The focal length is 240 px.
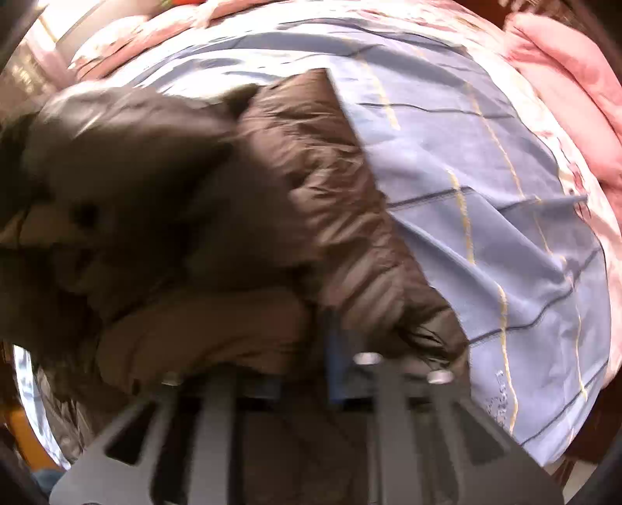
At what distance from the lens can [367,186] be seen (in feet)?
0.500

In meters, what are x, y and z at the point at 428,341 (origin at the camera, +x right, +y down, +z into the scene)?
(0.071, 0.051, 0.124)

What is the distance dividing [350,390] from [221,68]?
51.3 centimetres

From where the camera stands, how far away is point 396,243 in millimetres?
147

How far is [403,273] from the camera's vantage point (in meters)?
0.137

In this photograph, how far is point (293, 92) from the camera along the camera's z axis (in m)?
0.163

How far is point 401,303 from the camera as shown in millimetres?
128

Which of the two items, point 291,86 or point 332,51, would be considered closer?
point 291,86

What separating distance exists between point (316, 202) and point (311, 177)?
18 millimetres

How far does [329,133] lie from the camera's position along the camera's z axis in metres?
0.156

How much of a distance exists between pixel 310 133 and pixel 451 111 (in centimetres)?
25.2

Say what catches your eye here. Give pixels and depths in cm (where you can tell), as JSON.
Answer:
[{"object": "pink folded quilt", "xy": [567, 74]}, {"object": "brown puffer jacket", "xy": [319, 186], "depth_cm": 13.9}, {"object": "blue striped bedspread", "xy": [485, 202]}]

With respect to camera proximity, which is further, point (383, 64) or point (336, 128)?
point (383, 64)

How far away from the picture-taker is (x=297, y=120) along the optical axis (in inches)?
6.35

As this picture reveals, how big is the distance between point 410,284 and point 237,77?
1.321 feet

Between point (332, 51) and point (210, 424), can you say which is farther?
point (332, 51)

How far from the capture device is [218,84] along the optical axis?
0.309 metres

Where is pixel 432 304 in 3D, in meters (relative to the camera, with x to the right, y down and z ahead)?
(0.075, 0.029, 0.131)
